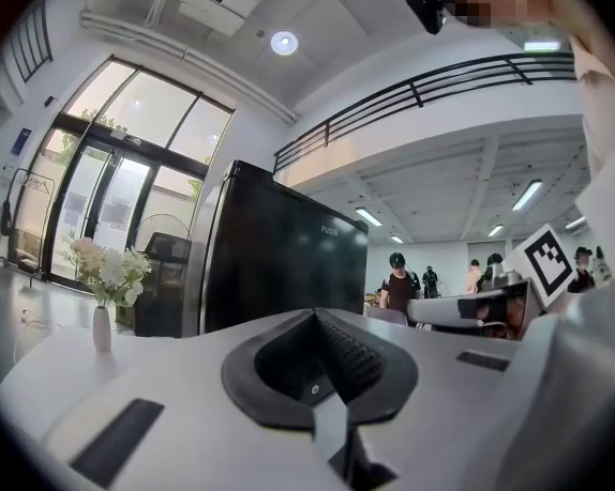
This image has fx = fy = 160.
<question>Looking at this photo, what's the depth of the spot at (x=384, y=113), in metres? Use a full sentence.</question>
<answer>In this image, the depth of the spot at (x=384, y=113) is roughly 1.700 m.</answer>
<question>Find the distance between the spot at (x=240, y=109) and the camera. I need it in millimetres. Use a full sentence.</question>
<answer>The camera is separated from the spot at (x=240, y=109) by 2973 mm.</answer>
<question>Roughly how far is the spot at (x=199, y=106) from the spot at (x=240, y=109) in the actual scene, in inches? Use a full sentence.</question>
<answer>The real-world distance between the spot at (x=199, y=106) and the spot at (x=240, y=109) is approximately 38.5 in.</answer>
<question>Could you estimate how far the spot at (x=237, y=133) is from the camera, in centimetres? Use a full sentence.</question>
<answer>Looking through the camera, the spot at (x=237, y=133) is about 299.4 cm away.</answer>
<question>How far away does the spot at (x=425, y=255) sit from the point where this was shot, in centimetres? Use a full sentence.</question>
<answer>From the viewpoint of this photo, the spot at (x=425, y=255) is 523.3 cm away.</answer>
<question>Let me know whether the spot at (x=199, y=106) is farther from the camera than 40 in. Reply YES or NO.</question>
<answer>YES</answer>
